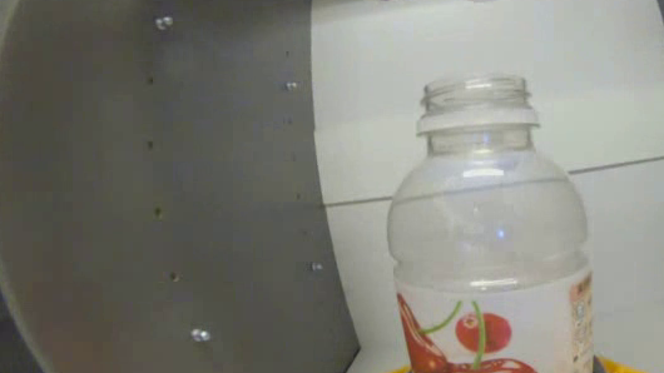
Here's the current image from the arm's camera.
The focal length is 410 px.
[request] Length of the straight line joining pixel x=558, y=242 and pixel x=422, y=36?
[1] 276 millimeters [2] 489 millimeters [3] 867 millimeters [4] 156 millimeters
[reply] 1
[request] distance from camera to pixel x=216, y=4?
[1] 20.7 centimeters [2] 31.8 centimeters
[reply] 1
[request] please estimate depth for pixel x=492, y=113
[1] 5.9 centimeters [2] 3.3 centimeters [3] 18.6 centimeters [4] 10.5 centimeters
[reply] 4
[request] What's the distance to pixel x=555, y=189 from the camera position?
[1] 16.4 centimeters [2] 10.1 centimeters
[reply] 2
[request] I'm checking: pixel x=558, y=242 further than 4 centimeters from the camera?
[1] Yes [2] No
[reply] 1
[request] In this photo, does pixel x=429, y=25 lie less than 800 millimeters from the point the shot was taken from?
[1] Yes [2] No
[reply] 1
